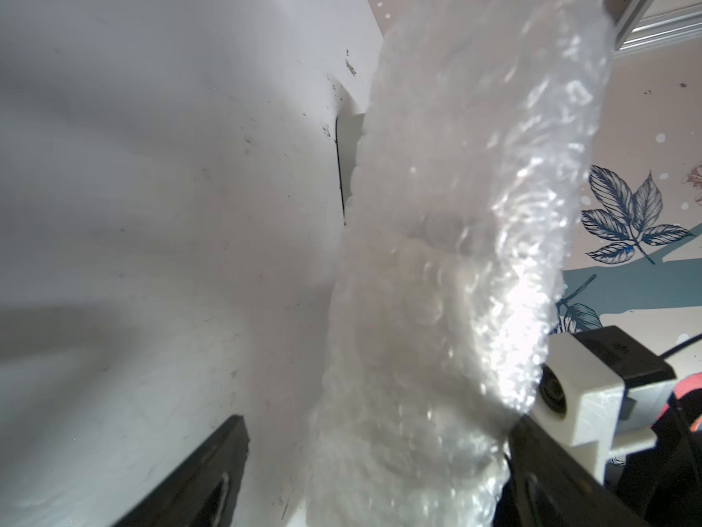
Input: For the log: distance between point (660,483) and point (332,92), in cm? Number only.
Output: 35.3
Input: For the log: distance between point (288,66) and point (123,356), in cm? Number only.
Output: 20.3
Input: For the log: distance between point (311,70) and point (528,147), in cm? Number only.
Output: 24.4
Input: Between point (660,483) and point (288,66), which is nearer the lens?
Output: point (660,483)
